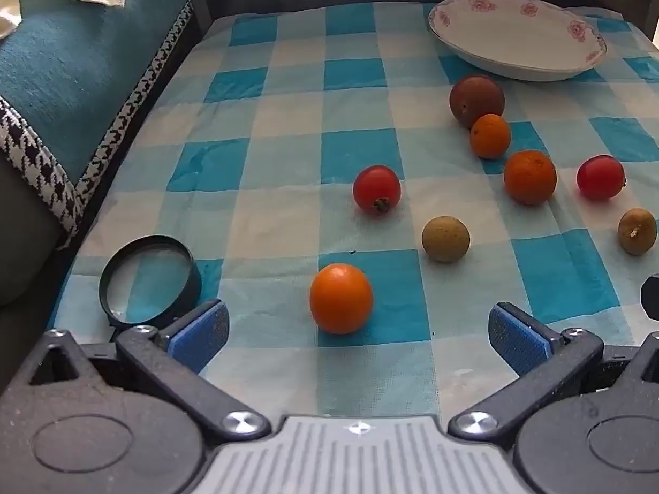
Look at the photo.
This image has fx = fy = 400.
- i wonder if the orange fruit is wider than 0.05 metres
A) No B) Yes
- A) No
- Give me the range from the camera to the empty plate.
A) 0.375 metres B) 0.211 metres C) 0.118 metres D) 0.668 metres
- A) 0.375 metres
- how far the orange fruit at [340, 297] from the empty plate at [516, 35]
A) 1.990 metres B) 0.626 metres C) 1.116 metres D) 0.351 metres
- D) 0.351 metres
